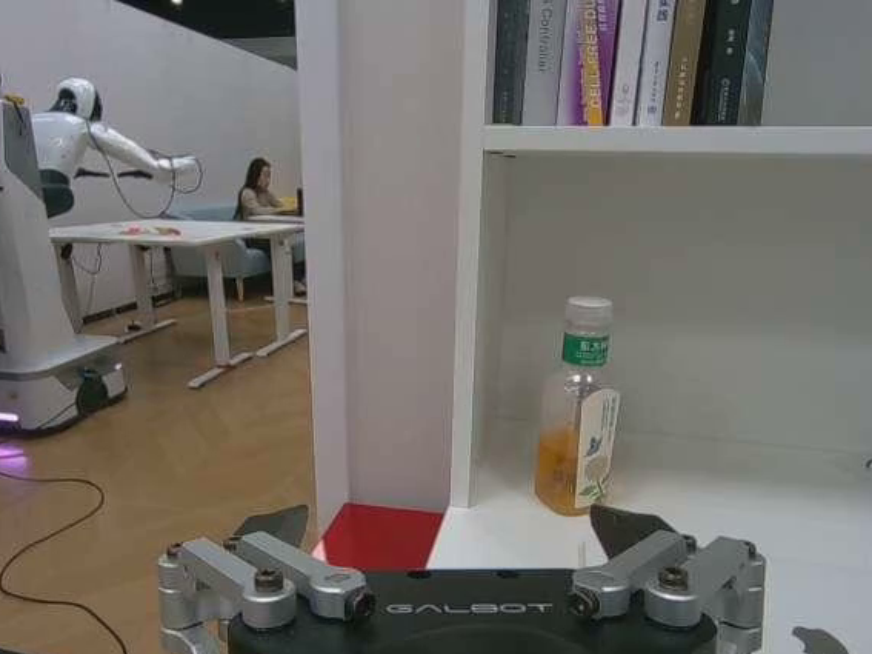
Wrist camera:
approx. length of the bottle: 20.4 centimeters
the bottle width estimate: 6.7 centimeters
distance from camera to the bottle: 53.8 centimeters
